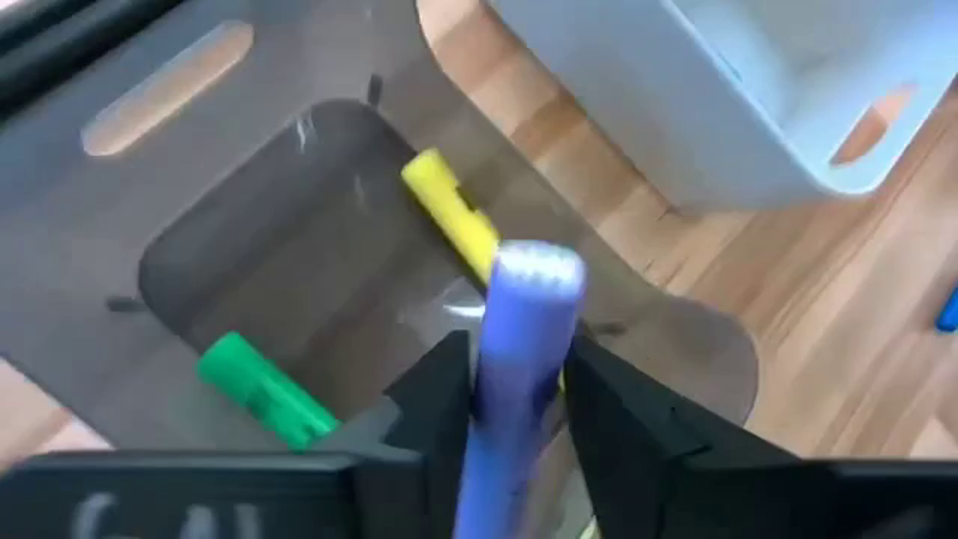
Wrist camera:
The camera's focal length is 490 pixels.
Operator: To set a cup down as far from the green marker near (264, 391) as possible, which side of the image should it go on, left or right?
[A] right [B] left
Robot: A
Operator: To slide the yellow marker near (448, 225) away from the green marker near (264, 391), which way should I push it, left or right, from the camera's view?
[A] left [B] right
Robot: B
Operator: If a sensor reports each object's distance from the lens in meters, which reading would be higher, the green marker near (264, 391) or the purple marker near (515, 324)?
[A] the green marker [B] the purple marker
Robot: A
Operator: In a camera coordinate system whose z axis points into the scene, would the purple marker near (515, 324) sit at a lower z than the yellow marker near (448, 225)?
[A] no [B] yes
Robot: B
